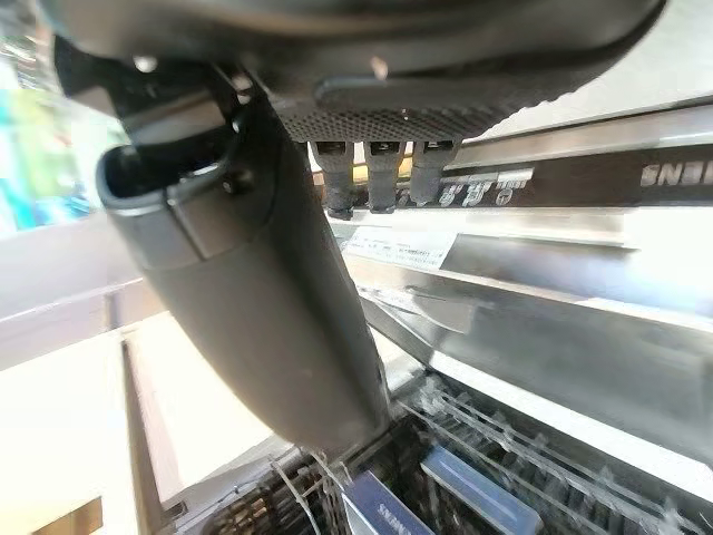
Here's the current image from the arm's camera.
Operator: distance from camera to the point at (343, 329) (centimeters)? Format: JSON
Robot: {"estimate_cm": 7.4}
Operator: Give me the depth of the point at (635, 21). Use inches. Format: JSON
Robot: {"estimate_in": 1.8}
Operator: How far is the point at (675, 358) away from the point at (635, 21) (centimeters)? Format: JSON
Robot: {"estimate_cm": 23.3}
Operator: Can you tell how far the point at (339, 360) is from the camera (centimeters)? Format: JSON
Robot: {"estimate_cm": 7.5}
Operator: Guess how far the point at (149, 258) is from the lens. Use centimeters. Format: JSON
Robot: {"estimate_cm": 5.6}
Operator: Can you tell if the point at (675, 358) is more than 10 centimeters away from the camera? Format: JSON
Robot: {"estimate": true}
